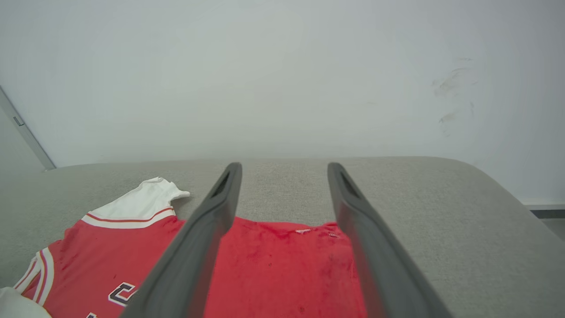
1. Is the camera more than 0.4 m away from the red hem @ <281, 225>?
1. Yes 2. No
2
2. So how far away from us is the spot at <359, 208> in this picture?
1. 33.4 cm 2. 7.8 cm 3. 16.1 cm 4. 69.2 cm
2
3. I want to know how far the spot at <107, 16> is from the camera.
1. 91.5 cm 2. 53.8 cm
2
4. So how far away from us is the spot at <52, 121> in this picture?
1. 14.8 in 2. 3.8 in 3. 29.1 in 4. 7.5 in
3
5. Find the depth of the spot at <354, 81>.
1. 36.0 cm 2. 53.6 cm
2
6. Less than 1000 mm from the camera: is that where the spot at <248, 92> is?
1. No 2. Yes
2
